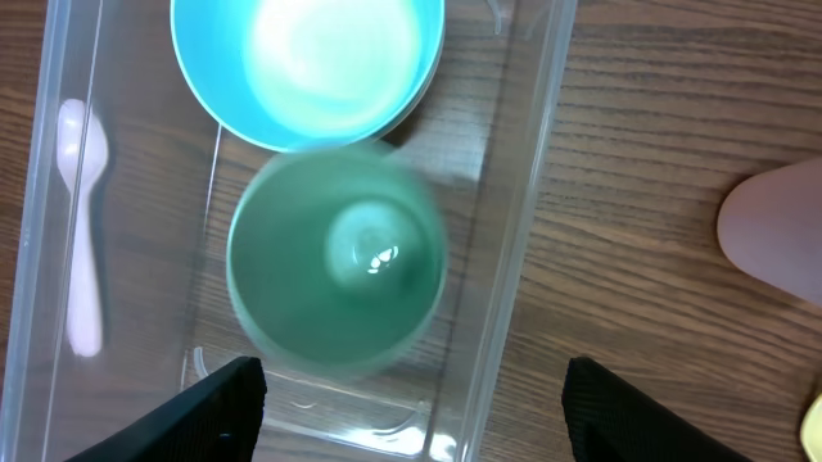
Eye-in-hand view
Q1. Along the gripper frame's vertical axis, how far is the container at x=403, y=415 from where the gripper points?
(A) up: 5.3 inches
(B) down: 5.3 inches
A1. B

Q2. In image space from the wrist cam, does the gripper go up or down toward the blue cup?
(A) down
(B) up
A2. B

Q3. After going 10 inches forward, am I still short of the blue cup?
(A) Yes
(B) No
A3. B

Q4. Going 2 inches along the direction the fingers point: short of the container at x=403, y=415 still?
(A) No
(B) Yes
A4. B

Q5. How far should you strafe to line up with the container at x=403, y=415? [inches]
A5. Left: 0.1 inches

